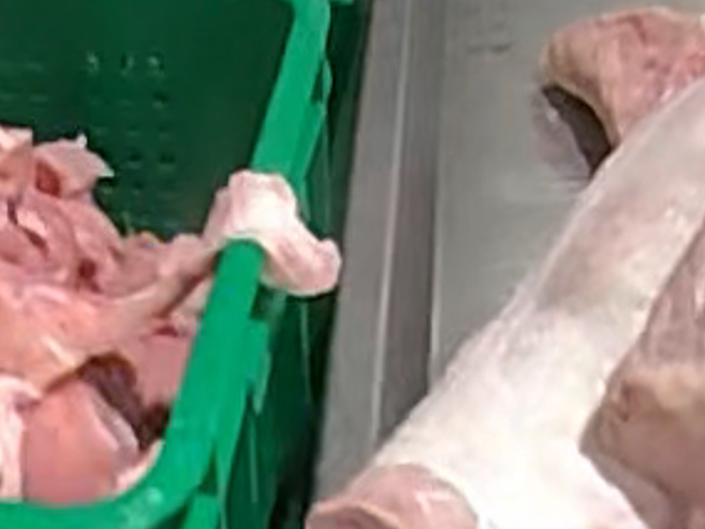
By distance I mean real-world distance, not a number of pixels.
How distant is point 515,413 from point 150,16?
27.9 centimetres

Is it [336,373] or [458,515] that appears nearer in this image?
[458,515]

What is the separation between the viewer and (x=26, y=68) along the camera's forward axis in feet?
2.666

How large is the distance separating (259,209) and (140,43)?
233mm

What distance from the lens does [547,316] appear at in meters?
0.729

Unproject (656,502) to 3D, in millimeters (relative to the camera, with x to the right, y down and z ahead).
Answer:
(128, 100, 671)

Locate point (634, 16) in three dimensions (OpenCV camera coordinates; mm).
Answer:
(188, -167, 1034)

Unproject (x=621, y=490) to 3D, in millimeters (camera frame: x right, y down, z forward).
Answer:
(113, 94, 667)

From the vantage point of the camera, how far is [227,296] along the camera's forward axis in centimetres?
60.4

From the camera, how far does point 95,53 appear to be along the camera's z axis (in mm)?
808

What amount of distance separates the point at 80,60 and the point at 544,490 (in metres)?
0.331

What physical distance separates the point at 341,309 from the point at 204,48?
154mm

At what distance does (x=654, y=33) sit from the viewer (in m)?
1.015

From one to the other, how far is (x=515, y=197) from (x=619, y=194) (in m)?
0.158

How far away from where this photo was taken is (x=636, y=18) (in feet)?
3.383

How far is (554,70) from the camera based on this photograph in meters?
1.052

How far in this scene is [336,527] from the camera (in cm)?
65.5

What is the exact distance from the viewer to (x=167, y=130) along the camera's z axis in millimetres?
840

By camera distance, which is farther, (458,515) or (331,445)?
(331,445)

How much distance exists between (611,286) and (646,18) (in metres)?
0.358
